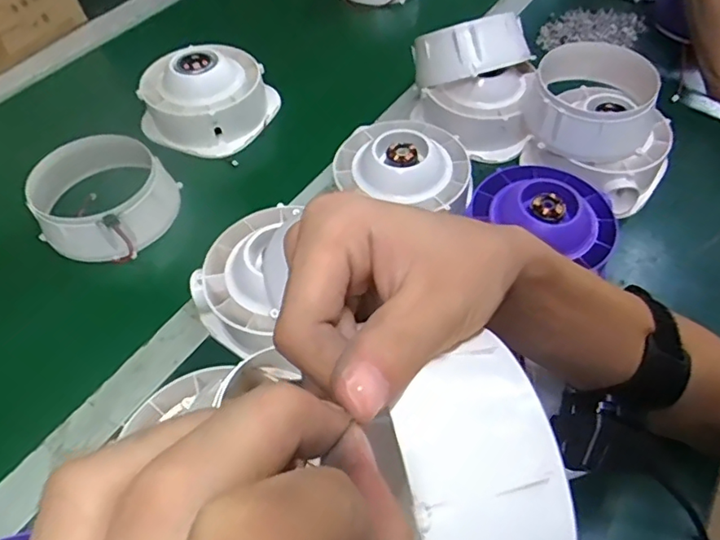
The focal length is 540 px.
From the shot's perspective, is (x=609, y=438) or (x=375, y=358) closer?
(x=375, y=358)

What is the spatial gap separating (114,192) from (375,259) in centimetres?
48.1

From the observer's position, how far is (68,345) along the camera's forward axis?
1175mm

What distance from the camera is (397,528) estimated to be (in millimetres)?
122

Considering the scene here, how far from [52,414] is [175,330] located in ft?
2.753

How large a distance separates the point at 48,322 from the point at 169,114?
75.0cm

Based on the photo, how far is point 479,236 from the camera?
202mm

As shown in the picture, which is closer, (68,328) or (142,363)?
(142,363)

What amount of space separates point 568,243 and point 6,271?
1.073m

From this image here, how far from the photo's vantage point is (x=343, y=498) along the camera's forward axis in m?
0.092

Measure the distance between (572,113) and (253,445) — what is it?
0.461 m

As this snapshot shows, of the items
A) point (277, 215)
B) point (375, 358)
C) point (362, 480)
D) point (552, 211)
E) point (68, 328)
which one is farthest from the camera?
point (68, 328)

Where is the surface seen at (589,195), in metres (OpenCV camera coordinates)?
(0.207, -0.067, 0.472)

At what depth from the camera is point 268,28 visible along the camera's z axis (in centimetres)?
106.1

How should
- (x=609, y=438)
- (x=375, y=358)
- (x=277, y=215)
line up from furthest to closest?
(x=277, y=215), (x=609, y=438), (x=375, y=358)

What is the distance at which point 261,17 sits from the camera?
105.3 centimetres

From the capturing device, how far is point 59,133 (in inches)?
39.02

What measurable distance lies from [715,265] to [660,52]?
31.6 centimetres

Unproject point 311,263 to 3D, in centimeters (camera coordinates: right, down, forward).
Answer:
(-1.4, -0.2, 17.0)

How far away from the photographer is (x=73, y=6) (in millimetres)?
749

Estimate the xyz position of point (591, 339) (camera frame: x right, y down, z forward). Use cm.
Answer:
(12.0, 3.6, 26.9)

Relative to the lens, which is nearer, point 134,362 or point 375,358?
point 375,358

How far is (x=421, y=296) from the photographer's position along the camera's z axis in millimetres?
166
